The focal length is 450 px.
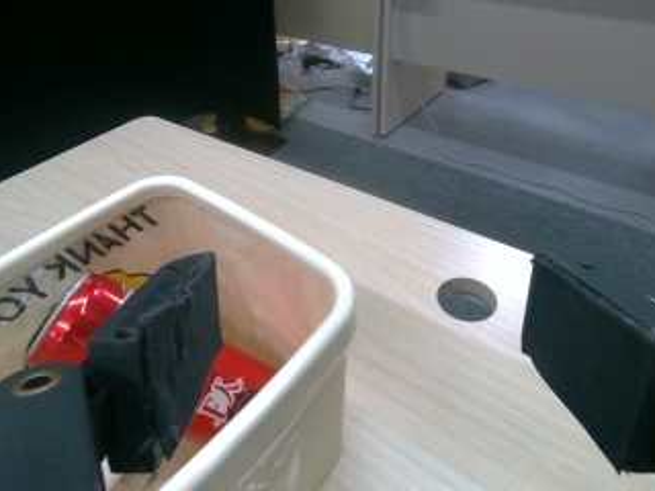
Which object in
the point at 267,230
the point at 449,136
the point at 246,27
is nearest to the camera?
the point at 267,230

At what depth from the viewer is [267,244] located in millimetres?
227

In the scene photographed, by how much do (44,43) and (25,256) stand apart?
106.8 cm

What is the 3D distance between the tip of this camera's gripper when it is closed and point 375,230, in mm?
339

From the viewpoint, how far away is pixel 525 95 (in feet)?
6.73

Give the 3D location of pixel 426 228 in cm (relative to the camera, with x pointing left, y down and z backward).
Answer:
(-10.0, -1.7, -44.8)

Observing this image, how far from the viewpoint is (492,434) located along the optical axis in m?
0.29

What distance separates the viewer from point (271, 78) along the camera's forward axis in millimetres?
1470

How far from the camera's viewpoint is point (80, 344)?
21.1 cm

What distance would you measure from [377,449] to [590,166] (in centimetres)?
167.6

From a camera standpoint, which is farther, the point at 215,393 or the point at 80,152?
the point at 80,152

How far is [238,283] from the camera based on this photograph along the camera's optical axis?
0.875 feet

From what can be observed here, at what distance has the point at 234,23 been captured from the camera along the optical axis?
135.6cm

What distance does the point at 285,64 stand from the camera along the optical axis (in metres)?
2.40

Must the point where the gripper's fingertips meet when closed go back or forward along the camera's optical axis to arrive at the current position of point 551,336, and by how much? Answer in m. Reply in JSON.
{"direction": "back", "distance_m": 0.024}

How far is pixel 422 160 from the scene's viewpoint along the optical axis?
1689 mm

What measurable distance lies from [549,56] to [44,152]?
1.43 metres

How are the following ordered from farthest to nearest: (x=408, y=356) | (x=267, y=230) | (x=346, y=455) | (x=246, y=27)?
(x=246, y=27), (x=408, y=356), (x=346, y=455), (x=267, y=230)

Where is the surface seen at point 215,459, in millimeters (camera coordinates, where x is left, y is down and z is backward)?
(36, 70, -145)

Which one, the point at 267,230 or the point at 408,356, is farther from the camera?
the point at 408,356

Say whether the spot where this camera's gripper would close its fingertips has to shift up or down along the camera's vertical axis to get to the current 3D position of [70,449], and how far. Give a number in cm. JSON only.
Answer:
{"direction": "down", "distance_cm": 1.6}

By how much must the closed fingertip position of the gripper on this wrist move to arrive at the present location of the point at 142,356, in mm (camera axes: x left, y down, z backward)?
(37, 10, 47)

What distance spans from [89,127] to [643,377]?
4.500 feet

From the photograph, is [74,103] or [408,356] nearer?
[408,356]

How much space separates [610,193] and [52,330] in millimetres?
1705

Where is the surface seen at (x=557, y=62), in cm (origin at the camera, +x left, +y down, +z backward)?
(-68.5, -54.5, -130.9)

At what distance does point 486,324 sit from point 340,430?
159mm
